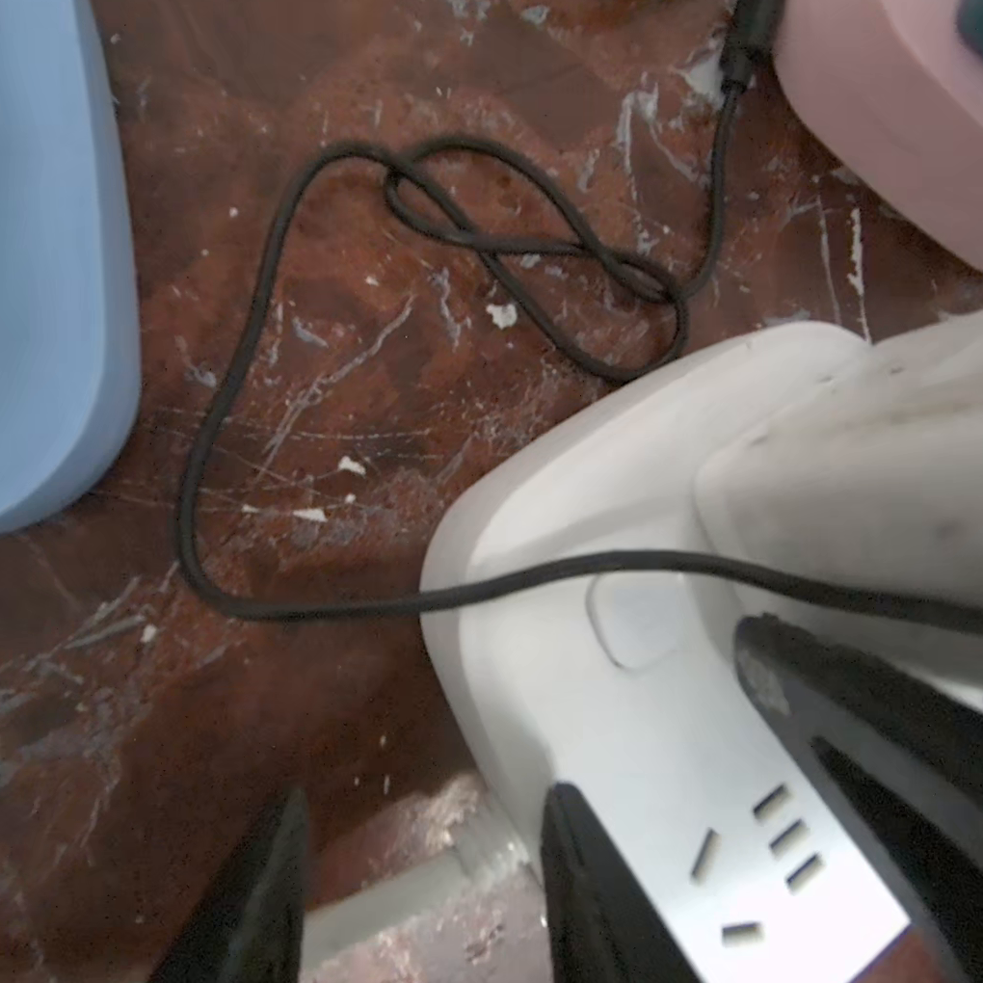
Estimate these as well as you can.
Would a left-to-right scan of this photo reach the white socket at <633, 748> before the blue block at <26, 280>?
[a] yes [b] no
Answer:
b
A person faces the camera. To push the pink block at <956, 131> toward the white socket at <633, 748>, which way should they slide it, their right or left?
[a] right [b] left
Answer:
a
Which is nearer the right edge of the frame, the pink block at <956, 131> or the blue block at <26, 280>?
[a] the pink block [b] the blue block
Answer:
a
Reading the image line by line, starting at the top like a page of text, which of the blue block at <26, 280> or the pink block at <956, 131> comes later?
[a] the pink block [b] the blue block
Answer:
b
